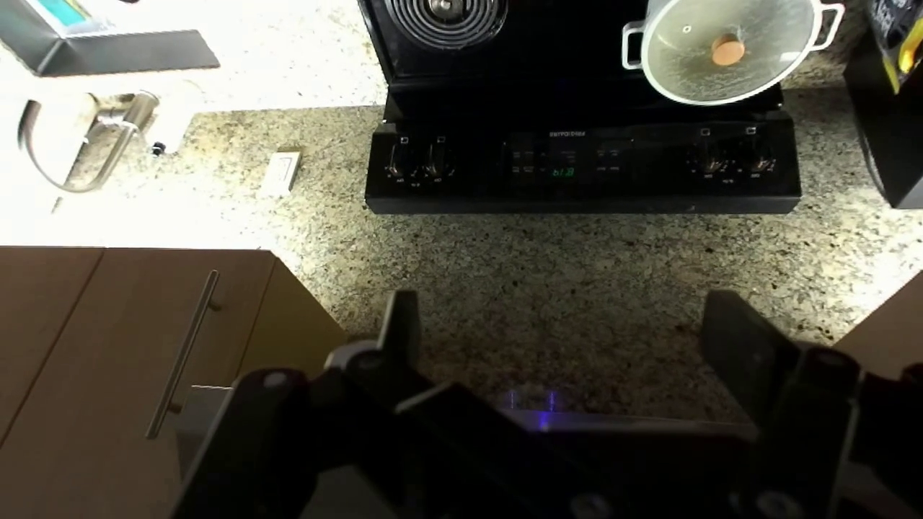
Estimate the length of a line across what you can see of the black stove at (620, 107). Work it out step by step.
Actual span ≈ 73.8 cm
Endpoints: (384, 107), (784, 107)
Apparent span = 784 − 384 = 400 px
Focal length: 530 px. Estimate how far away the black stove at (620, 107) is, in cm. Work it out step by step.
Distance = focal length × actual span ÷ apparent span = 530 × 73.8 ÷ 400 = 97.8 cm
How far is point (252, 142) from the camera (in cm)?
122.3
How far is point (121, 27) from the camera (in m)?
1.26
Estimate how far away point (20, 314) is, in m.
0.73
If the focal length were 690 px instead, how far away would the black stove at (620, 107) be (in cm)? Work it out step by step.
Distance = focal length × actual span ÷ apparent span = 690 × 73.8 ÷ 400 = 127.3 cm
